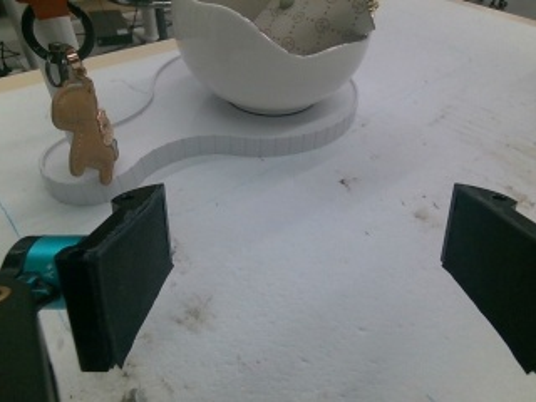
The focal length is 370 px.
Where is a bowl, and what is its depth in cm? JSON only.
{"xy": [273, 81], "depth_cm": 22.3}
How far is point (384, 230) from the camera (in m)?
0.210
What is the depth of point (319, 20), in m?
0.274
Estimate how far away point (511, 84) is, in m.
0.375
